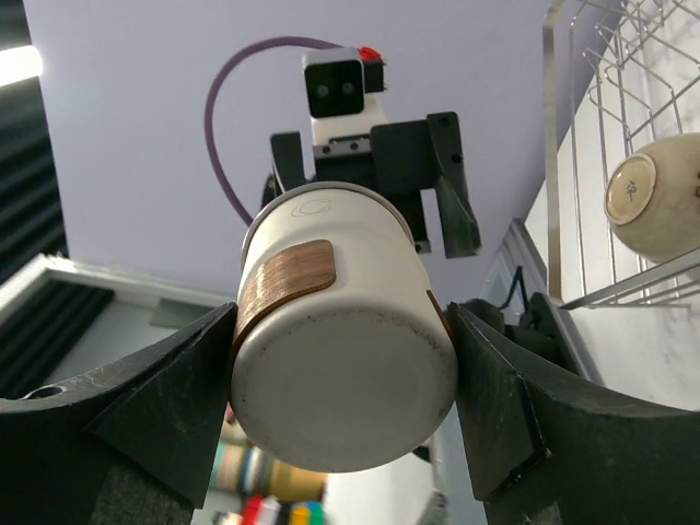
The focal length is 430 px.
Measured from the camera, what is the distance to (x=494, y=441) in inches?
3.77

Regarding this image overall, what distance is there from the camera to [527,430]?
76 millimetres

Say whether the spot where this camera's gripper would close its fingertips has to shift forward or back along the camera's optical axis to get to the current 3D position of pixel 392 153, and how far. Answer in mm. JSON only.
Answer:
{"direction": "forward", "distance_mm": 146}

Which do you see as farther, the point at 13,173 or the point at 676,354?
the point at 13,173

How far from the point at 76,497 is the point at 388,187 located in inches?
9.94

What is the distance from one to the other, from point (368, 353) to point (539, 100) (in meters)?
0.687

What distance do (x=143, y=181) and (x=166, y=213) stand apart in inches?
2.86

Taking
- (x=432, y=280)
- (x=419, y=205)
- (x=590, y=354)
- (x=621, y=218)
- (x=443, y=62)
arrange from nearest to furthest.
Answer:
(x=419, y=205), (x=621, y=218), (x=590, y=354), (x=443, y=62), (x=432, y=280)

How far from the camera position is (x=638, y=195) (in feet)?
1.116

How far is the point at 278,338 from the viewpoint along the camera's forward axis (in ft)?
0.346

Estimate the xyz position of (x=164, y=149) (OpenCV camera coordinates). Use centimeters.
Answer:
(-33.9, -19.4, 74.8)

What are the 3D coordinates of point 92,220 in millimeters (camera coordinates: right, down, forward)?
(-525, -79, 841)

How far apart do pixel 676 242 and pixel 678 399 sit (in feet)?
0.489

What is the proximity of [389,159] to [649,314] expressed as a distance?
1.061 feet

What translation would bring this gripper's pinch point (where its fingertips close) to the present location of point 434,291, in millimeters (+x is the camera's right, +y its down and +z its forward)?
(165, 47, 758)

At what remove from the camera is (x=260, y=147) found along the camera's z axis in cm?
73.6

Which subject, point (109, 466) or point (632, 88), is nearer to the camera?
point (109, 466)

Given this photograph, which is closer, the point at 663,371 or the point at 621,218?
the point at 621,218

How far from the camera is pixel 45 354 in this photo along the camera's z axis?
8.940 feet

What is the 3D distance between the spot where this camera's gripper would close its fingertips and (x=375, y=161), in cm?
17.0

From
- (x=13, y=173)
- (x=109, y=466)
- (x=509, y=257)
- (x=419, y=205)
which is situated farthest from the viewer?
(x=13, y=173)

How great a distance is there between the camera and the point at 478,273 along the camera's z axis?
0.873m

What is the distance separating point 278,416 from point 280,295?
0.108 feet

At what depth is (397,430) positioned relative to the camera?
4.79 inches

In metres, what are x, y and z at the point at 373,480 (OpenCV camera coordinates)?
(0.070, 1.050, 2.037)

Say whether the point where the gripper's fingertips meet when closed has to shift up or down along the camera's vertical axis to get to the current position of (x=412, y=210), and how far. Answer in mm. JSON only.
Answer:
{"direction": "up", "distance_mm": 54}

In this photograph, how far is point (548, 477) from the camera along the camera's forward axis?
0.225ft
